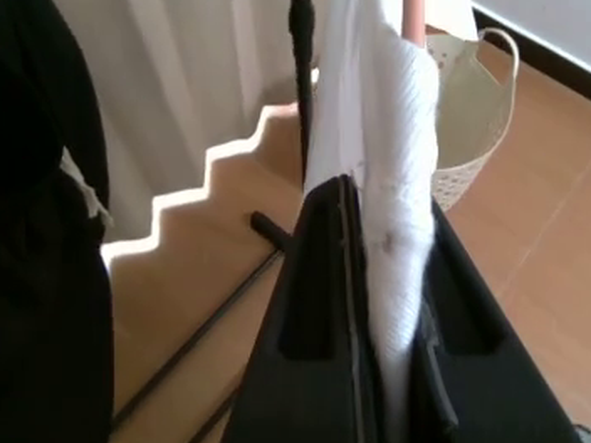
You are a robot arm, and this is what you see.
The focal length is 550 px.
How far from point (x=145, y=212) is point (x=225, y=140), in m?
0.27
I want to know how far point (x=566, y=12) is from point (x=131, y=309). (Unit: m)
1.34
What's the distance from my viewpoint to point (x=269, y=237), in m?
1.38
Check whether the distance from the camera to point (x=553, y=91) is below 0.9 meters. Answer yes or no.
no
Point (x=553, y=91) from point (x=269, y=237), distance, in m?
0.93
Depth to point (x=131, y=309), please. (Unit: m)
1.32
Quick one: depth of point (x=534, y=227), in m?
1.37
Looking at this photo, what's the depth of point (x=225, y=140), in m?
1.41
